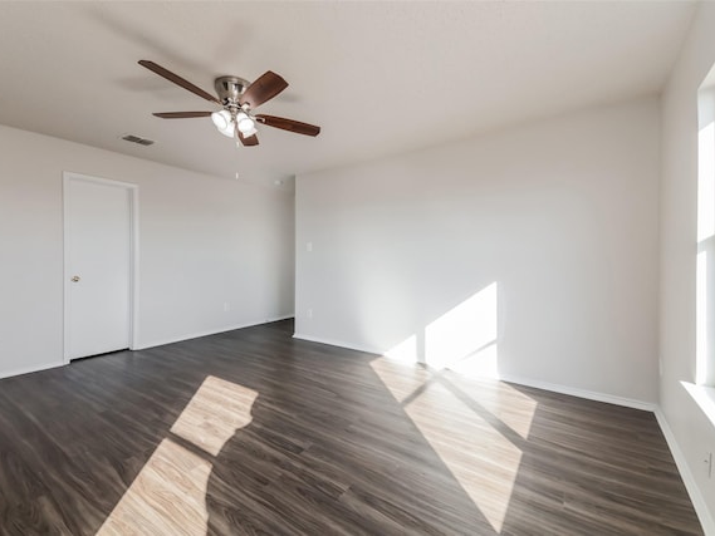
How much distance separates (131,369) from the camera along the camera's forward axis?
10.9 feet

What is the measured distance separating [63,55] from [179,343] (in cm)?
343

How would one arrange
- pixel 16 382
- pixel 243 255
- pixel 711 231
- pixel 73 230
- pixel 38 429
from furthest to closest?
pixel 243 255 > pixel 73 230 > pixel 16 382 > pixel 38 429 > pixel 711 231

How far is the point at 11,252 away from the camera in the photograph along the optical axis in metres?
3.04

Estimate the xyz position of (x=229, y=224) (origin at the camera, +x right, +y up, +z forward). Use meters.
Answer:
(-2.08, 0.71, 5.12)

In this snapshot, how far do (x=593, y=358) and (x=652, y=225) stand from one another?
3.79 ft

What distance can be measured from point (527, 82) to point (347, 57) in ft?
4.34

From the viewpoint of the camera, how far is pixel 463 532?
1454 mm

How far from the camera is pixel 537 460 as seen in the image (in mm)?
1981

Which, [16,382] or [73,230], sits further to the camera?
[73,230]

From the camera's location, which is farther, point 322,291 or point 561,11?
point 322,291

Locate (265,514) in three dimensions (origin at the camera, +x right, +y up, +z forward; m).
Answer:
(-0.44, -1.17, 1.52)

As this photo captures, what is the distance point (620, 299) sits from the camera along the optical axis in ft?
8.92

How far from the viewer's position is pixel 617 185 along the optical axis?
107 inches

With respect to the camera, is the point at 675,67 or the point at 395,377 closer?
the point at 675,67

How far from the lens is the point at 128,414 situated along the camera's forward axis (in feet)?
7.82

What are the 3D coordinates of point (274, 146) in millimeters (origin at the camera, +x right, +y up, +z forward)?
(-951, 1382, 3614)

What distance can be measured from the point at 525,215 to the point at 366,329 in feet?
7.41

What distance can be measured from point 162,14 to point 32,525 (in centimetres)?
255

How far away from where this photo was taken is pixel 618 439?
220cm

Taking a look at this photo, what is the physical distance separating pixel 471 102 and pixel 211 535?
3.21 metres

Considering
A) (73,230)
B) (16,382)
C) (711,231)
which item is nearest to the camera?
(711,231)

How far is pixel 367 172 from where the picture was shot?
419 cm
